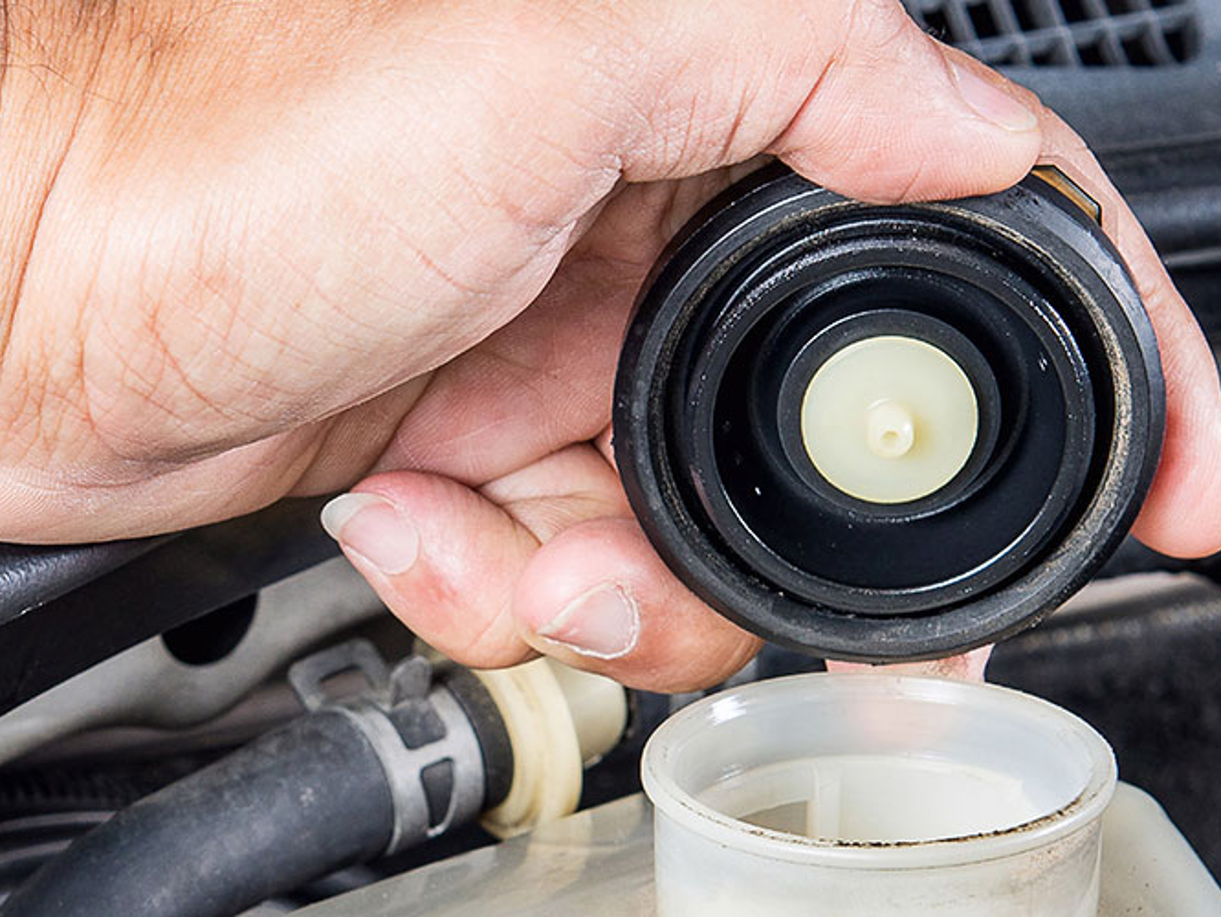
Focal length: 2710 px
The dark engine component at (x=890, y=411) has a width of 6.2 centimetres.
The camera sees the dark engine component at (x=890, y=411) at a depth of 30.9 centimetres.
